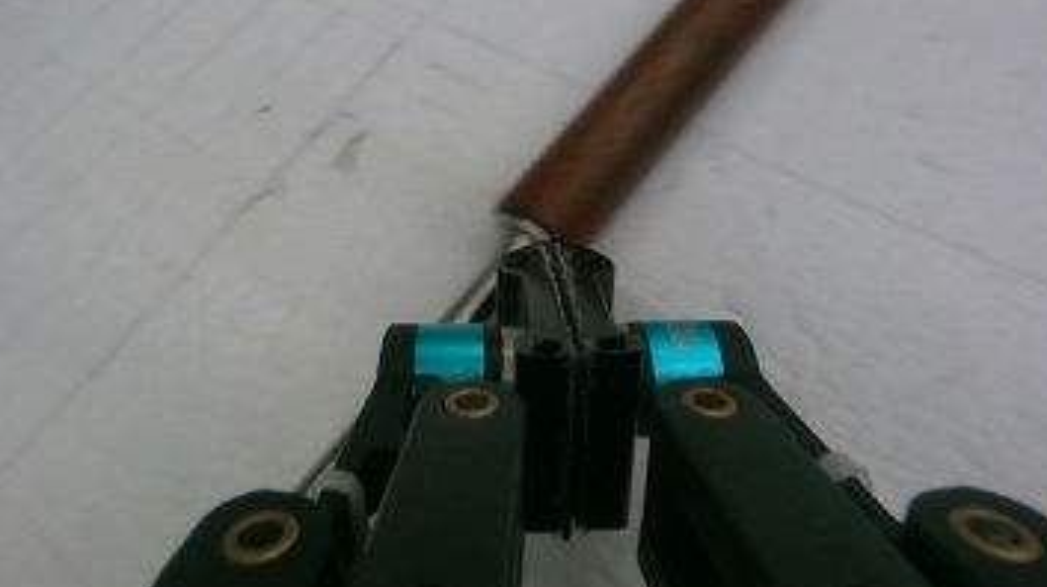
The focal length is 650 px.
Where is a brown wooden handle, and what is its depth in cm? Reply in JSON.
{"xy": [567, 194], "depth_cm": 11.8}
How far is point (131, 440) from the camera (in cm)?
11.2
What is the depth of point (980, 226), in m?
0.110
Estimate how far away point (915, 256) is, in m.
0.110
